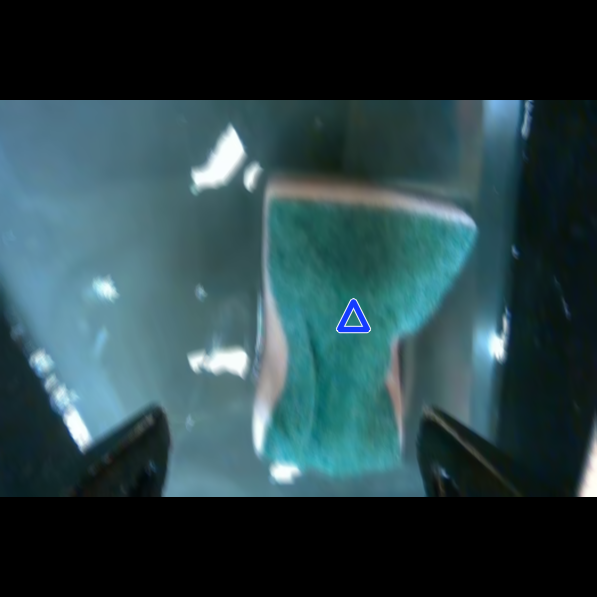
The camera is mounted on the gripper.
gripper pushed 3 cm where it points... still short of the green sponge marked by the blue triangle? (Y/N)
N.
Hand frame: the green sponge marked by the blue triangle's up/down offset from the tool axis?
Up by 2.4 cm.
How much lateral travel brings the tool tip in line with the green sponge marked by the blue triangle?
Right by 1.6 cm.
